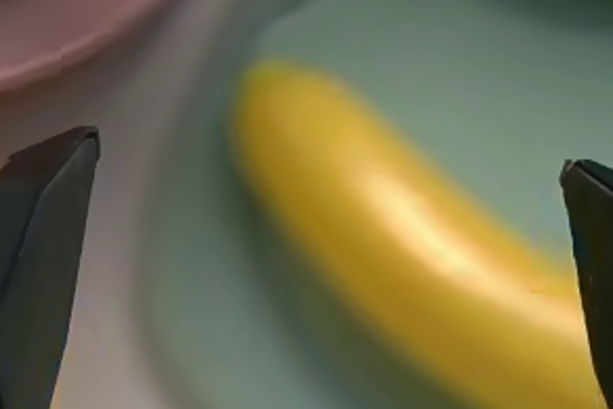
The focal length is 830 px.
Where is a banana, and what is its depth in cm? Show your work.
Pixel: (433, 273)
Edges: (379, 338), (483, 209)
Size in pixels = sqrt((483 - 379)^2 + (338 - 209)^2) = 166 px
True size ≈ 3.8 cm
Distance from the camera = focal length * true size / size in pixels = 830 * 3.8 / 166 = 19.0 cm
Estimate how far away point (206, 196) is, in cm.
22.4
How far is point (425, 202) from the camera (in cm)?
18.5
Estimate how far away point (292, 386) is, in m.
0.197
